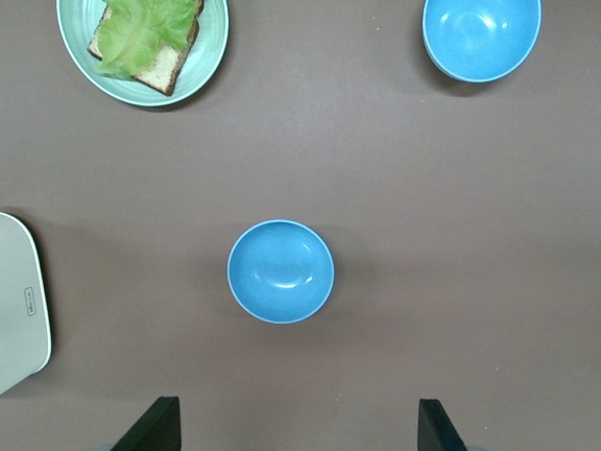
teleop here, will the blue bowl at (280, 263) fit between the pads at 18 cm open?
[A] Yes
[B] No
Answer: A
